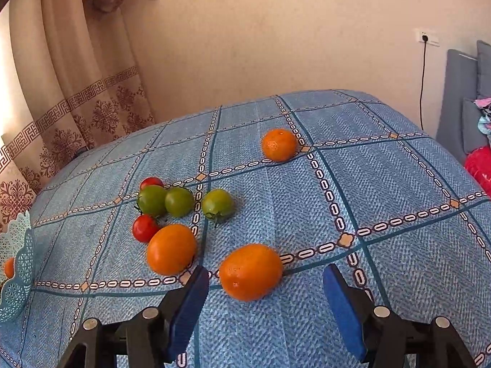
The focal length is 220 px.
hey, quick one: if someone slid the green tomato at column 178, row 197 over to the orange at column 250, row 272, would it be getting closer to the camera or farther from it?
closer
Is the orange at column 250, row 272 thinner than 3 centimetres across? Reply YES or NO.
NO
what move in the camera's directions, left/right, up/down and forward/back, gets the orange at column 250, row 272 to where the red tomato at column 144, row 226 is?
left 10.2 centimetres, then up 2.2 centimetres, then forward 5.5 centimetres
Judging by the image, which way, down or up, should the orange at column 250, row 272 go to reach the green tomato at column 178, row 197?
up
